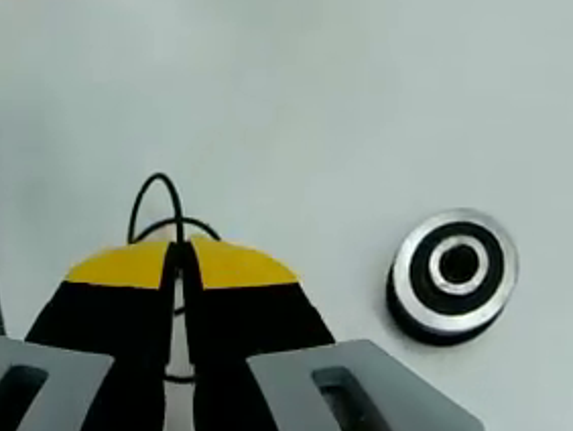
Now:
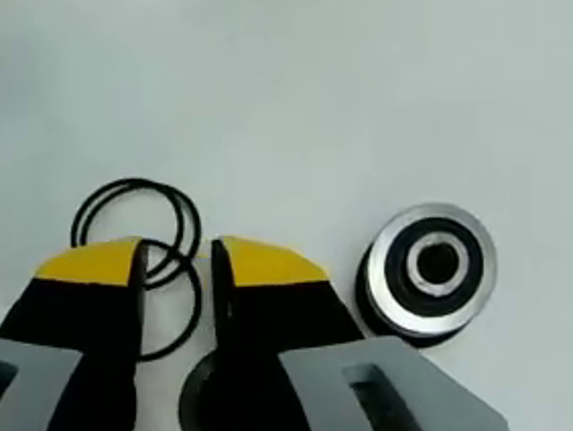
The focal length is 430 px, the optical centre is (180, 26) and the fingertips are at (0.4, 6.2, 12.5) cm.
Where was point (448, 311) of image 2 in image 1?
[469, 309]
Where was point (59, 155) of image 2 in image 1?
[99, 198]
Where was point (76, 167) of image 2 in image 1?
[112, 206]
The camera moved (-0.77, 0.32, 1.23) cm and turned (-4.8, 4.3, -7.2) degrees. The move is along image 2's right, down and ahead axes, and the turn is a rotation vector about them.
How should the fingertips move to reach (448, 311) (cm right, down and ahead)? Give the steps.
Match in image 1: (469, 309)
Lens distortion: too large to triangulate
Estimated depth: about 8.1 cm
Right of the camera: about 7.4 cm
Down from the camera: about 7.8 cm
Offset = (right, down, depth) - fingertips = (7.4, 7.8, 8.1) - (0.4, 6.2, 12.5) = (7.0, 1.6, -4.4) cm
Between the fingers? no
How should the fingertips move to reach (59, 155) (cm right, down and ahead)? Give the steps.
Match in image 1: (99, 198)
Lens distortion: noticeable, but triangulation still works here
Without the rotation = (99, 198) rotated by (4.8, -4.3, 7.2) degrees = (49, 147)
Shift in x = 49 - 59 = -10 px
Pixels from centre = 49 - 180 = -131 px
Depth = (focal length * move right - pixels from centre * move ahead) / shift = (430 * (-0.77) - (-131) * 1.23) / (-10) = (-331.1 - (-161.13)) / (-10) = -169.97 / (-10) = 17.0 cm
Right of the camera: about -5.0 cm
Down from the camera: about 5.4 cm
Offset = (right, down, depth) - fingertips = (-5.0, 5.4, 17.0) - (0.4, 6.2, 12.5) = (-5.4, -0.8, 4.5) cm
Between the fingers? no
